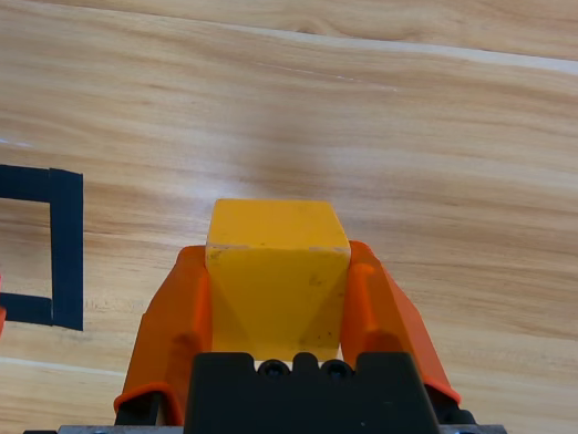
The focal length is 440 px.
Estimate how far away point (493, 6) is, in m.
0.21
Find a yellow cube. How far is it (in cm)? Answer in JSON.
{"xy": [276, 252], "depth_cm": 12.4}
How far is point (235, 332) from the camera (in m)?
0.14
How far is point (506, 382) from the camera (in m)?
0.28
